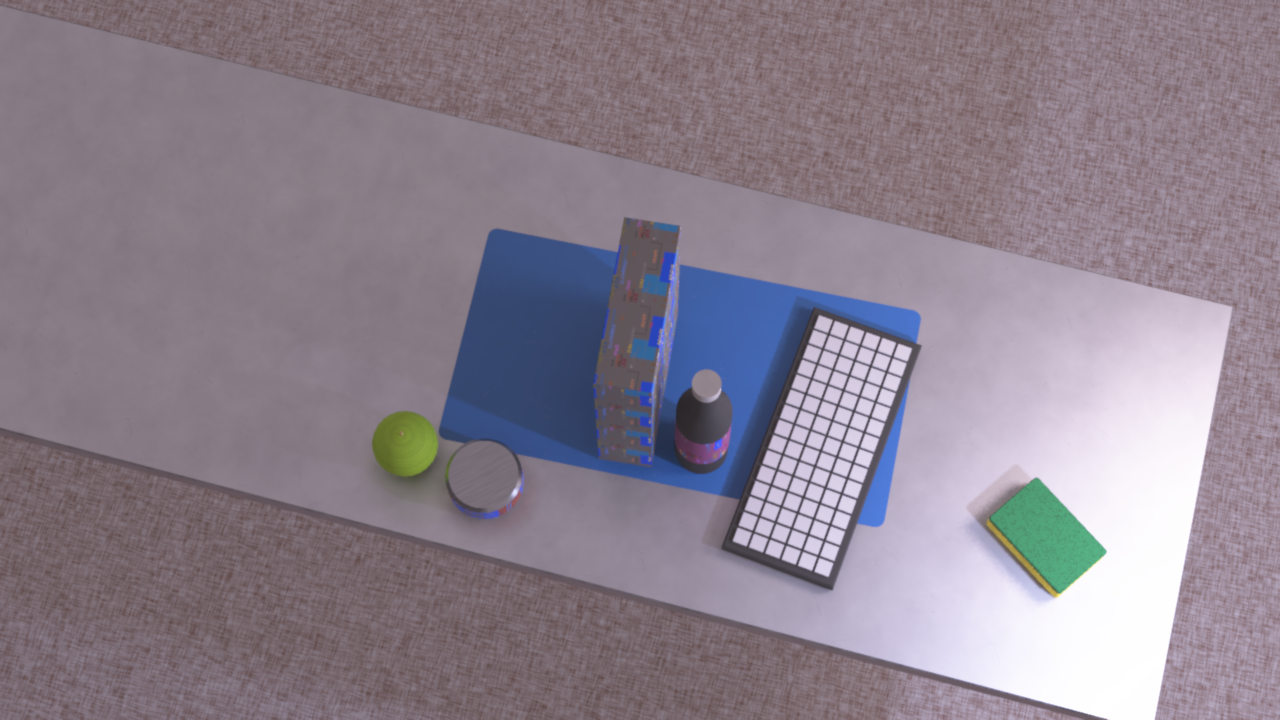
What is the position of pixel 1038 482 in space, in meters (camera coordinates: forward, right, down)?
(2.371, 0.439, 0.135)

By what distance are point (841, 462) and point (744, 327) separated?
0.643 feet

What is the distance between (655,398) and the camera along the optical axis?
2.244 meters

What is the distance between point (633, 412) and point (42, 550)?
1.417m

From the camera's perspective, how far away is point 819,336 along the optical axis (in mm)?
2437

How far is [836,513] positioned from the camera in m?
2.369

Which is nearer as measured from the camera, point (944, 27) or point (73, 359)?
point (73, 359)

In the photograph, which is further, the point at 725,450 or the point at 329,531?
the point at 329,531

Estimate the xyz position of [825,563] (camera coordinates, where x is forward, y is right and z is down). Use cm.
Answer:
(235.1, 20.2, 22.2)

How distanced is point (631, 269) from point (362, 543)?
1231mm

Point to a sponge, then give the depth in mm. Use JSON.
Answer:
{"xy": [1046, 537], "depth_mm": 2351}

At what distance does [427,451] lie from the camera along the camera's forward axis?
2.358 m

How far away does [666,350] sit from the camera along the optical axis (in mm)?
2322

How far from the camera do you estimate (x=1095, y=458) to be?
94.78 inches

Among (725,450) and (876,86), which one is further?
(876,86)

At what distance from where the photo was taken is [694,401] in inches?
87.42

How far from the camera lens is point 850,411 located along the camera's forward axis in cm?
240.8

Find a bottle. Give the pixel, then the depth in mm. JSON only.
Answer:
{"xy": [703, 424], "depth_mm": 2253}

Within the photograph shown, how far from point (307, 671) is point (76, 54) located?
1.071m
